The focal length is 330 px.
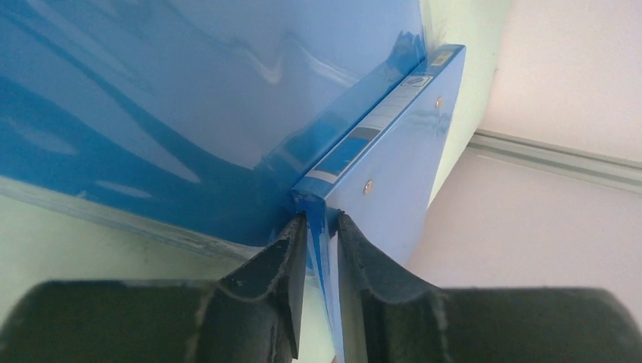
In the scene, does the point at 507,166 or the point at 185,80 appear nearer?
the point at 185,80

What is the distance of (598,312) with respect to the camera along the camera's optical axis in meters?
0.032

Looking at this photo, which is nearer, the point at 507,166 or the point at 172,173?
the point at 172,173

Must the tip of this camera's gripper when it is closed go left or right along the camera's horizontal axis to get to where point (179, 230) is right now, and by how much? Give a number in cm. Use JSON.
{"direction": "left", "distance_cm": 4.3}

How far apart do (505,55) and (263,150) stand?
46.3 cm

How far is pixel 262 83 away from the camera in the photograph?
0.347ft

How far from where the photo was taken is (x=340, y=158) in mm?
145

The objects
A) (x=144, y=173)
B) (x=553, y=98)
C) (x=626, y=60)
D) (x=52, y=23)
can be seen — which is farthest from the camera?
(x=553, y=98)

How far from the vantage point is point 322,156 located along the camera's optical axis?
0.147 m

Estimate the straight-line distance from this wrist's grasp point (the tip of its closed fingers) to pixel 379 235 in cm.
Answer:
7.9

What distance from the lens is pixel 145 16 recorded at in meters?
0.073

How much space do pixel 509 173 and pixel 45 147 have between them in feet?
1.711

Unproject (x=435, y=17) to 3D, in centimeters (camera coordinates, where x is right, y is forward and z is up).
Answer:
(7.7, 22.3, 11.3)

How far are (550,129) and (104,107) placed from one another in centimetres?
55.1

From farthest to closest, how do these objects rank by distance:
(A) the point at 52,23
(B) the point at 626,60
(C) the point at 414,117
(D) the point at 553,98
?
(D) the point at 553,98 → (B) the point at 626,60 → (C) the point at 414,117 → (A) the point at 52,23

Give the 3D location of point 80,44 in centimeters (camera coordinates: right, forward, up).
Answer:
(-4.9, 6.5, 2.8)

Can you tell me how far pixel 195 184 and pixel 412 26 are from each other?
0.152m

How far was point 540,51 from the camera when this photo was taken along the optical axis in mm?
422

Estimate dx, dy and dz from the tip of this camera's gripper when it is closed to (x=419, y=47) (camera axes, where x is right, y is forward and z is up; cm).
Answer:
(6.1, 5.2, 10.0)

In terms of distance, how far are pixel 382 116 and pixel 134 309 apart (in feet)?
0.498

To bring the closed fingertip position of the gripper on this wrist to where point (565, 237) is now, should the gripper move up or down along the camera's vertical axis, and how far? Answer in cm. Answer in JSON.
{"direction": "down", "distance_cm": 4.9}

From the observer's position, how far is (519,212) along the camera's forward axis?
0.416 metres

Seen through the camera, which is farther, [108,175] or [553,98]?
[553,98]

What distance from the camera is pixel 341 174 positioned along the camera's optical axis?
0.138 meters

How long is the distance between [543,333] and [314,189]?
105 mm

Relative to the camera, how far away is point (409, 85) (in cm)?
18.7

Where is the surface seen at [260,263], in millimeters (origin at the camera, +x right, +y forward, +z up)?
(-17, 87, -22)
